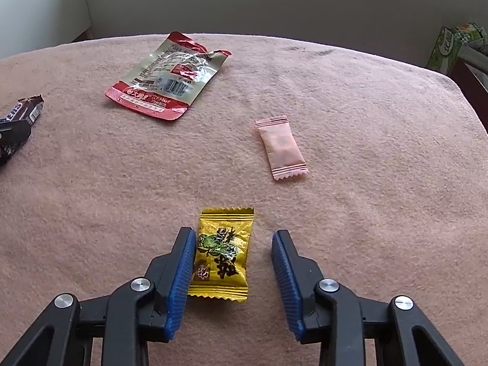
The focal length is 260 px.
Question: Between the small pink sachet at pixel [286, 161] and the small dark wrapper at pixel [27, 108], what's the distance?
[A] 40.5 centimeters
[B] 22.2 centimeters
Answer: B

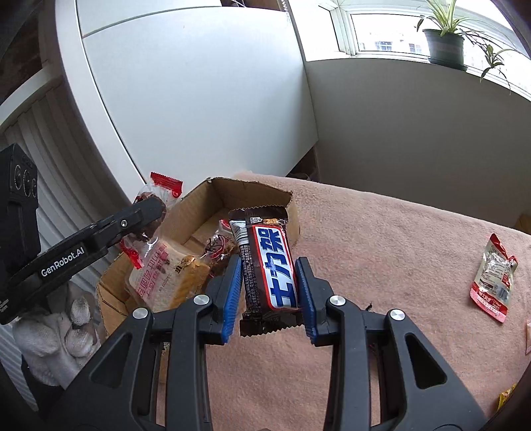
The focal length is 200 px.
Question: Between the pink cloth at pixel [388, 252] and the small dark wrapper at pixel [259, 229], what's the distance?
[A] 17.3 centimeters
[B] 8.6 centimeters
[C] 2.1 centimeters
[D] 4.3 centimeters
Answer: A

